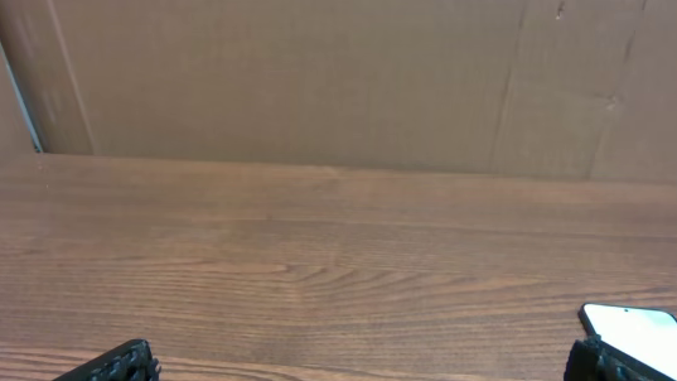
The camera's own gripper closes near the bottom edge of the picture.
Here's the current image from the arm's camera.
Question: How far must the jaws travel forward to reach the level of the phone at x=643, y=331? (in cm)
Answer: I'd say 18.4 cm.

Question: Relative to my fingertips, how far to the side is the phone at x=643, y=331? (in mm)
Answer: Approximately 234 mm right.

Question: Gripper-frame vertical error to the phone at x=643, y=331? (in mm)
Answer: The gripper should go 154 mm down.

